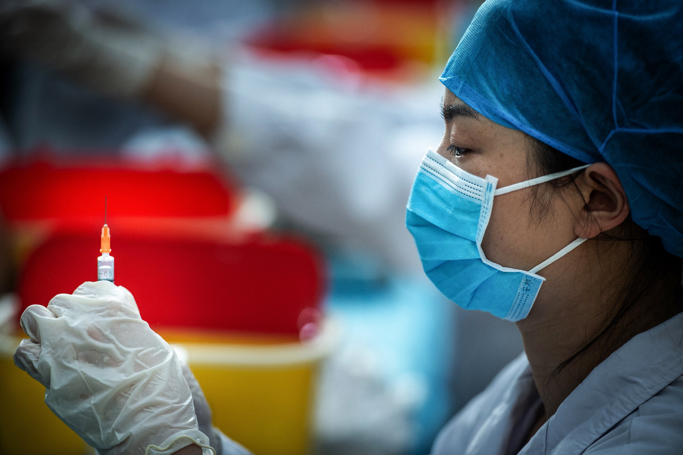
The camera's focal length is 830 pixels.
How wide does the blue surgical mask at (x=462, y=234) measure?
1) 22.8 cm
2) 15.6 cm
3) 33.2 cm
2) 15.6 cm
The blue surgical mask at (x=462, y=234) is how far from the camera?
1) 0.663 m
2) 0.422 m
1) 0.663 m
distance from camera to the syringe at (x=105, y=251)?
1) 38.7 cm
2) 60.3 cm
2) 60.3 cm
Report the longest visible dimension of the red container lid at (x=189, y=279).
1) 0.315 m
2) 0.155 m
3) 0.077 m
1) 0.315 m
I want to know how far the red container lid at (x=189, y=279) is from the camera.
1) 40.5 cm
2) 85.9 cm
2) 85.9 cm
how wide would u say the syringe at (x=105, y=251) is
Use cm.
1.1 cm
